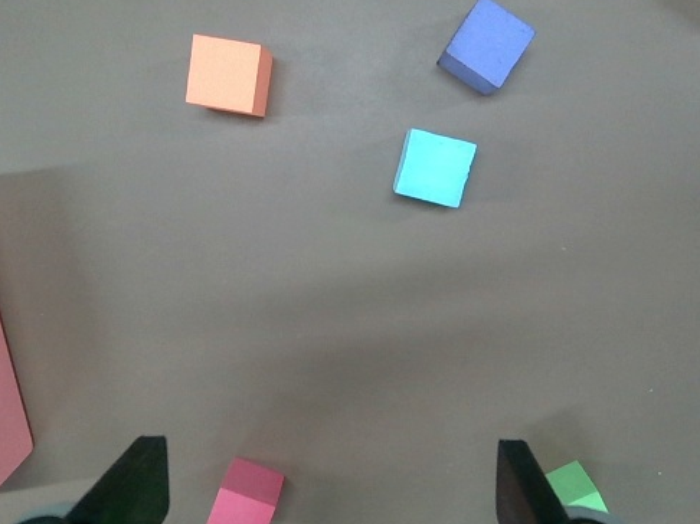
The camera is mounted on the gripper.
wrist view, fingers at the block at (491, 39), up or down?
up
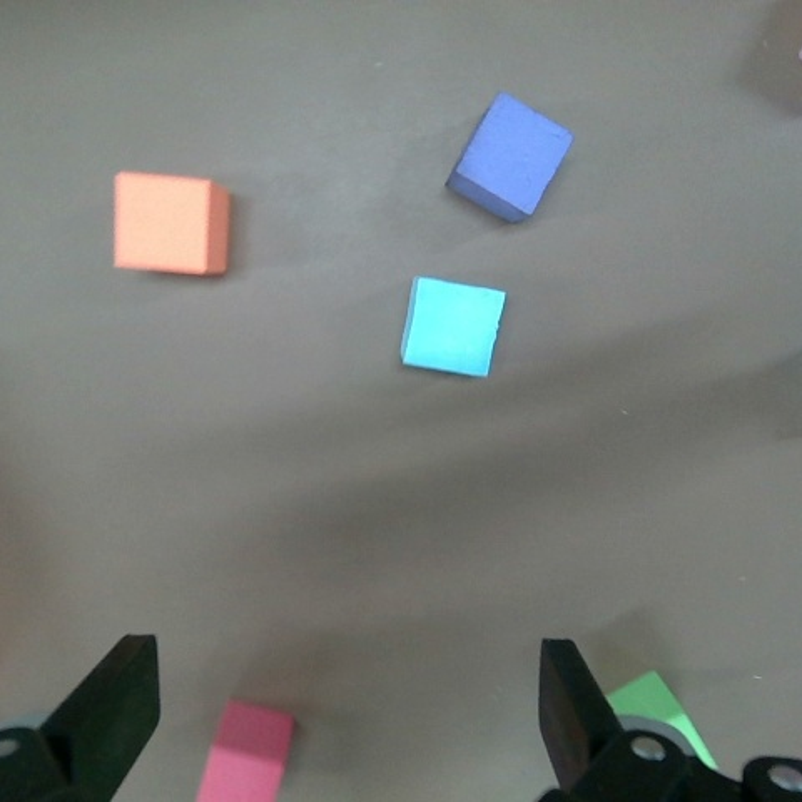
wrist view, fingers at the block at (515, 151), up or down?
up
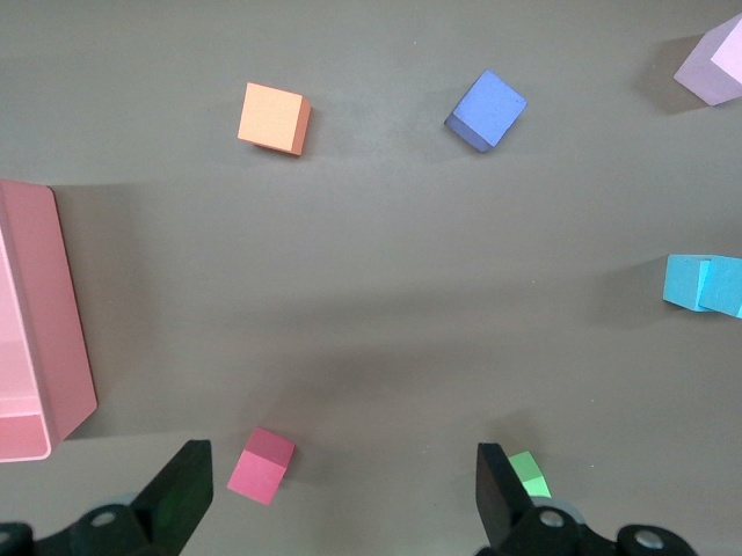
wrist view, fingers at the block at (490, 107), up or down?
up
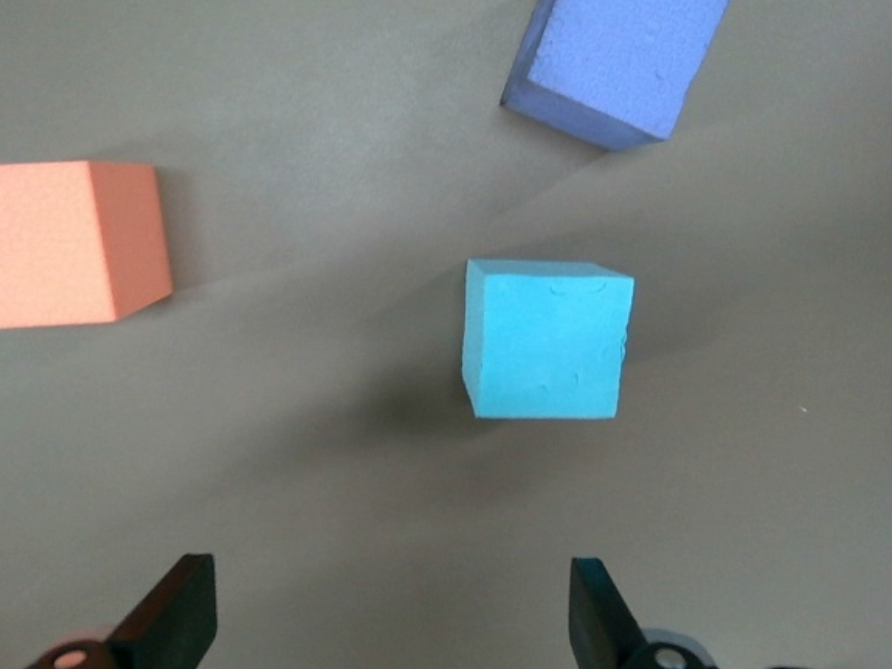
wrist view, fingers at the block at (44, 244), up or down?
up
